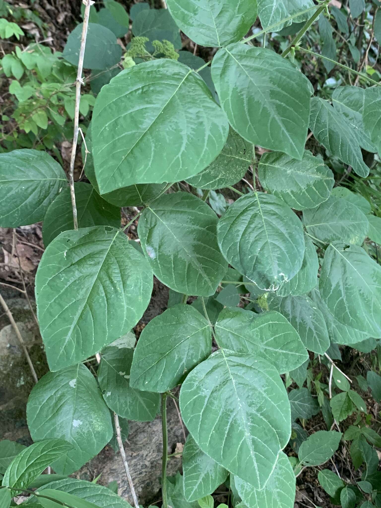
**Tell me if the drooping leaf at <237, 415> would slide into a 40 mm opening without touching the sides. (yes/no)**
No.

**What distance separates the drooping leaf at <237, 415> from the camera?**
292 mm.

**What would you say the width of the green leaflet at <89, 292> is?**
72 mm.

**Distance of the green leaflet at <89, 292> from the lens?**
273 mm.

